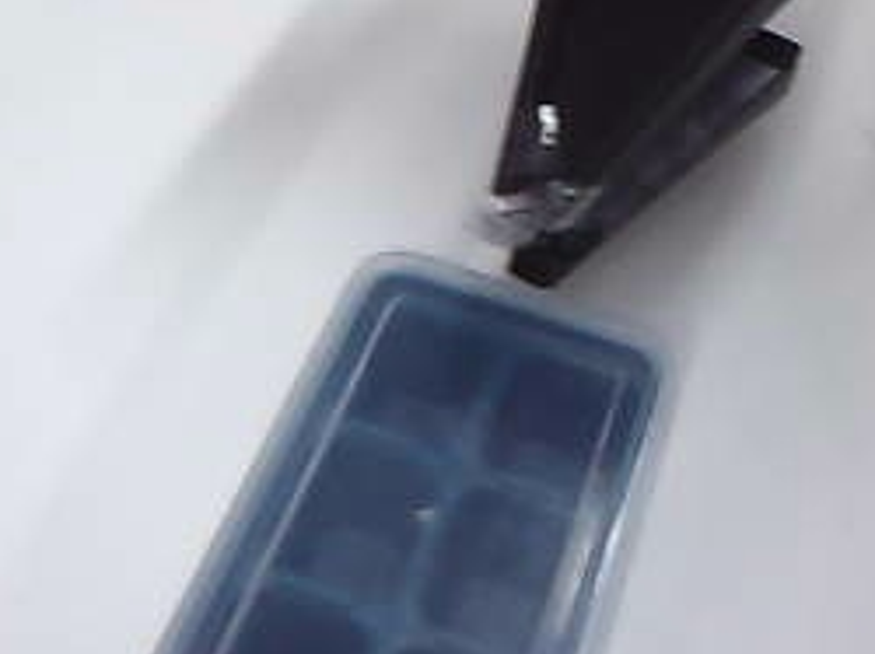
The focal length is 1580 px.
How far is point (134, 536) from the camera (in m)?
0.312
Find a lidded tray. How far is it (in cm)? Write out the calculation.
Location: (407, 568)
Opposite edges: (237, 496), (584, 635)
Span in pixels = √((584 - 237)² + (635 - 496)²) = 374 px
Physical span ≈ 6.6 cm
Distance from the camera = focal length × physical span / span in pixels = 1580 × 6.6 / 374 = 27.9 cm
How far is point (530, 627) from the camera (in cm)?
27.8
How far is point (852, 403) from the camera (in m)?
0.350
